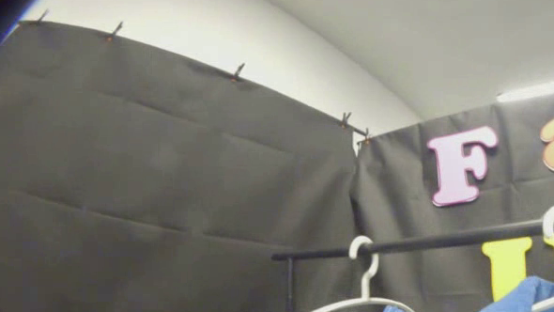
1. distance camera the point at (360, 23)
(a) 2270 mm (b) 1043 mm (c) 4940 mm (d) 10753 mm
(a)
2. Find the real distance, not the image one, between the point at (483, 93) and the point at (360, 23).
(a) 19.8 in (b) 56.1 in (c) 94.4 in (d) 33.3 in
(b)
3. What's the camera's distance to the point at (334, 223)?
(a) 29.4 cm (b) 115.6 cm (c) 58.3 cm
(b)
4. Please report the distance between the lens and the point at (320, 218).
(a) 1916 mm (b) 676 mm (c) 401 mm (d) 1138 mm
(d)
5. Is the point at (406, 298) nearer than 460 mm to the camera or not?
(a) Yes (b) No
(b)
